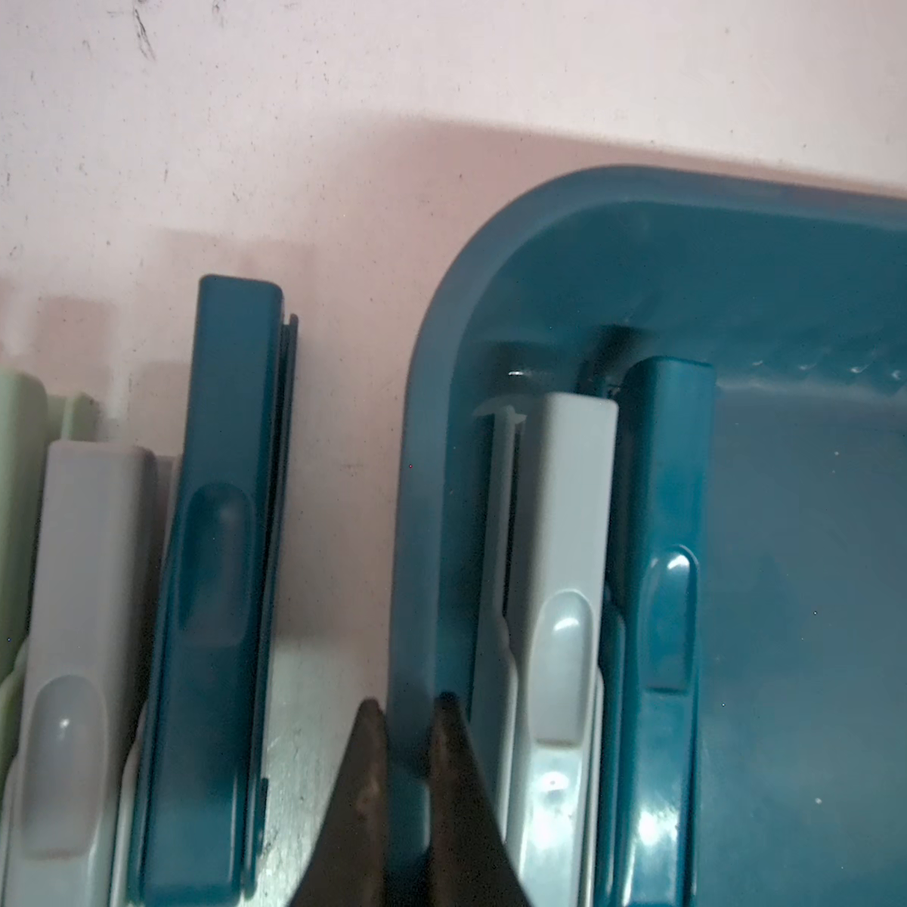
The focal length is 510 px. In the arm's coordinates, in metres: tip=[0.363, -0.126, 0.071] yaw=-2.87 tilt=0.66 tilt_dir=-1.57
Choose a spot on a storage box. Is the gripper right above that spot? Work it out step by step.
Storage box: pixel (841, 218)
Where the gripper would land: (347, 660)
Offset right in the image ≈ 0.098 m
Offset up in the image ≈ 0.098 m
Image right, in the arm's axes = (cos(yaw), sin(yaw)) = (cos(-2.87), sin(-2.87)) = (-0.963, -0.268)
Image up, in the arm's axes = (-sin(yaw), cos(yaw)) = (0.268, -0.963)
Move = offset right * image right + offset up * image up = 0.098 * (-0.963, -0.268) + 0.098 * (0.268, -0.963) = (-0.068, -0.121) m
Goal = tip + move = (0.363, -0.126) + (-0.068, -0.121) = (0.295, -0.247) m
Length of the move = sqrt((-0.068)^2 + (-0.121)^2) = 0.139 m
Lined up (within 0.02 m)? 0.139 >= 0.02, so no
